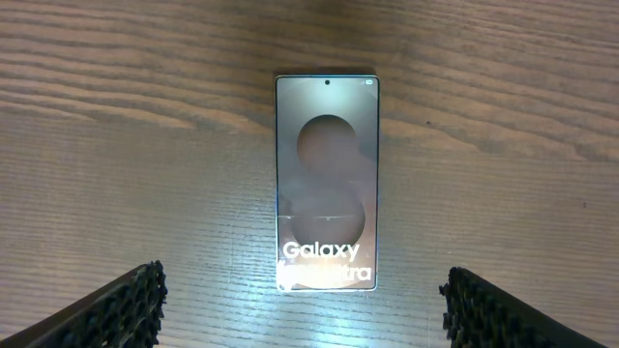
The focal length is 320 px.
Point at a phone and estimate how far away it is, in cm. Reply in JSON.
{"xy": [327, 105], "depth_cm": 23.0}
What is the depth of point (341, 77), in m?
0.229
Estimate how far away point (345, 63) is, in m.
0.237
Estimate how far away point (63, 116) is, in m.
0.230
